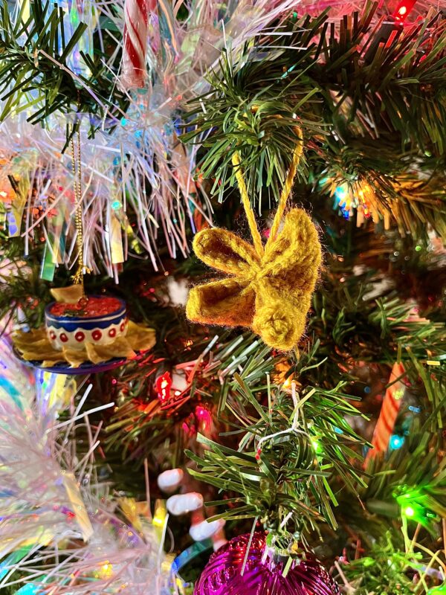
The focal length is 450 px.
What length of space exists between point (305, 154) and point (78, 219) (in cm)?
20

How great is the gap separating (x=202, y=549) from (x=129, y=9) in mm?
418

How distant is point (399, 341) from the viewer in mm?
356

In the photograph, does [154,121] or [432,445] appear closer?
[154,121]

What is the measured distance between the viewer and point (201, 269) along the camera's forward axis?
47 centimetres

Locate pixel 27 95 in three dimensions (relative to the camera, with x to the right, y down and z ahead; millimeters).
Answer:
(-145, -149, 329)

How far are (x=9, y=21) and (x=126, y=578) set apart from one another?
39 cm

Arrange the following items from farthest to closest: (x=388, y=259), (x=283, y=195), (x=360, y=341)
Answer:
(x=388, y=259) > (x=360, y=341) > (x=283, y=195)

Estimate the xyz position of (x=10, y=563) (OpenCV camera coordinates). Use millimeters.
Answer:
(-180, 225, 377)

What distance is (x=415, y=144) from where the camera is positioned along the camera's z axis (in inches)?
13.4

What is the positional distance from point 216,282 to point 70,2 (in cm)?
23

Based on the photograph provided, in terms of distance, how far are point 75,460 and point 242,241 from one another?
258 mm

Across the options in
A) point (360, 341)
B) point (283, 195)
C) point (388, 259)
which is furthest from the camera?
point (388, 259)

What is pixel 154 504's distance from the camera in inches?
17.6

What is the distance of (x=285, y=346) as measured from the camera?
0.23 metres

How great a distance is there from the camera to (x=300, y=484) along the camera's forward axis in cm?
24

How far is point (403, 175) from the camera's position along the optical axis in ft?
1.12

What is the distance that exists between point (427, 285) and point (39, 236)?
42 cm

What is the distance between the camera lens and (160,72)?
0.30 meters

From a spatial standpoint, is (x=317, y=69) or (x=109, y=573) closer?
(x=317, y=69)

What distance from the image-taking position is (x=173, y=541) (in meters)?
0.39

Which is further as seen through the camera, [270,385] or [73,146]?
[73,146]

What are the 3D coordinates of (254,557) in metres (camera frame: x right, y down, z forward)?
(0.02, 0.17, 0.29)
